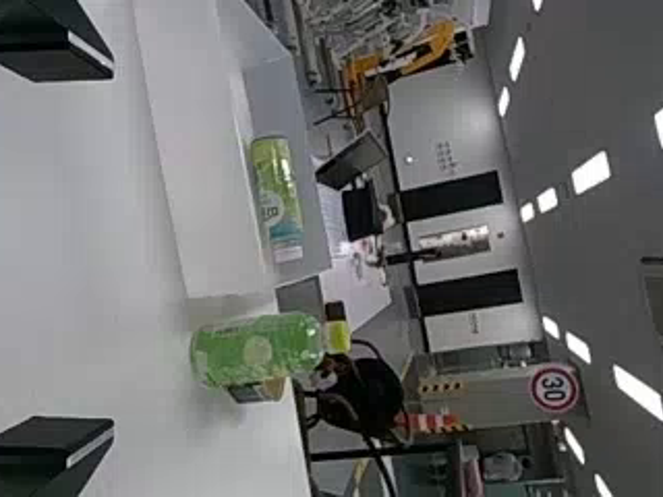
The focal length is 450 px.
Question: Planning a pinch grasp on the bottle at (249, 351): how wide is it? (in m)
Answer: 0.057 m

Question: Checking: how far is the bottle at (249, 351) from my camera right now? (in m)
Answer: 0.429 m

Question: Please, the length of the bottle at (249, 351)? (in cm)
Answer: 14.3 cm

